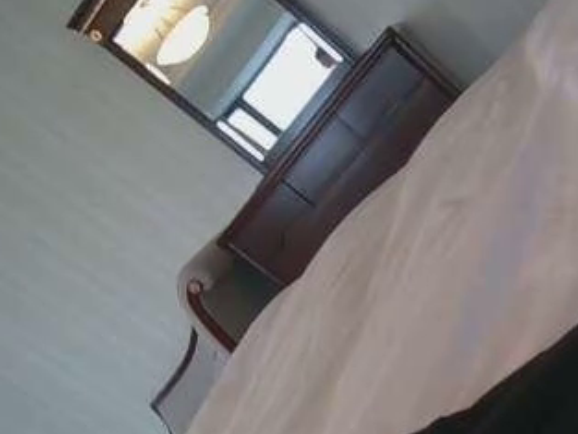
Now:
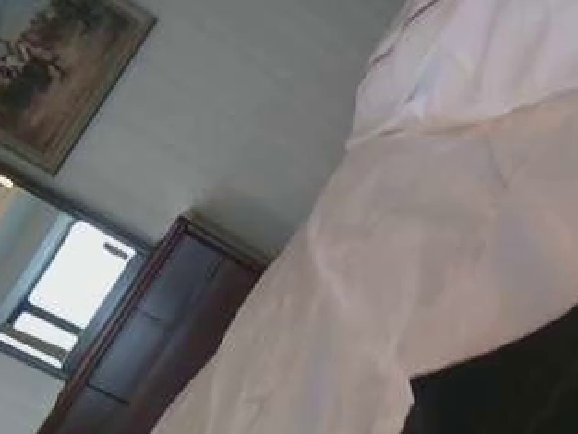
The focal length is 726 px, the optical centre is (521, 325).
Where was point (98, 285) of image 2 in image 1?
[302, 92]
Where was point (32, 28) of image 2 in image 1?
out of view
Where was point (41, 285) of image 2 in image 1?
[258, 80]
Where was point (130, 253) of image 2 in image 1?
[337, 60]
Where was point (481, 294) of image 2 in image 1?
out of view
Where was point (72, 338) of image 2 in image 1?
[273, 138]
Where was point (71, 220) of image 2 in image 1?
[291, 21]
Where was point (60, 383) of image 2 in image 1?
[259, 175]
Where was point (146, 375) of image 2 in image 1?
[335, 183]
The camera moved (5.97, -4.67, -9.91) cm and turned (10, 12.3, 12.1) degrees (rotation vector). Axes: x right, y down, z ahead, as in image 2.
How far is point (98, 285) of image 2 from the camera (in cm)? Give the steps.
In image 1: (302, 92)
Lens distortion: small
Corrected for the turn = (302, 92) rotated by (-10, -12.3, -12.1) degrees = (95, 280)
Disparity in y = 280 - 285 = -5 px, too small to triangulate
Depth: about 309.6 cm
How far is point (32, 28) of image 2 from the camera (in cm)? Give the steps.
In image 1: out of view, so can't triangulate
Depth: about 284.8 cm
